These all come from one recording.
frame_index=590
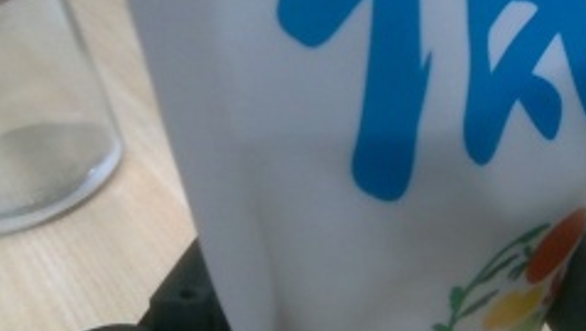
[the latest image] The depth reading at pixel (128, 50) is 31.7cm.
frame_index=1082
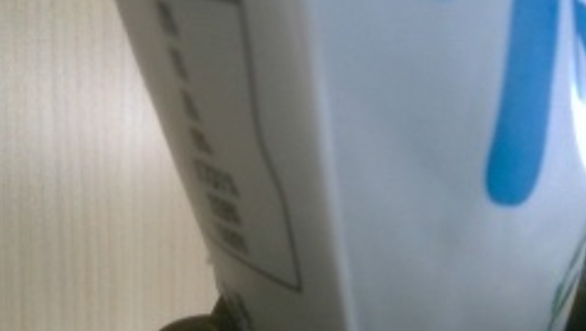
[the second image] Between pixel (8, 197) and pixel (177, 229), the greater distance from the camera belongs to pixel (177, 229).
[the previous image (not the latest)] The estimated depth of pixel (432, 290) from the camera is 5.8cm.
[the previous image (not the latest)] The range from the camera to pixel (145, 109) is 26.2cm.
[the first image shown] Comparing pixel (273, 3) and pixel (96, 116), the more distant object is pixel (96, 116).
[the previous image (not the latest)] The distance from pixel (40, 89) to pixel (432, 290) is 16.4cm.
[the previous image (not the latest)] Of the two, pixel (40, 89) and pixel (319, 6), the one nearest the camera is pixel (319, 6).
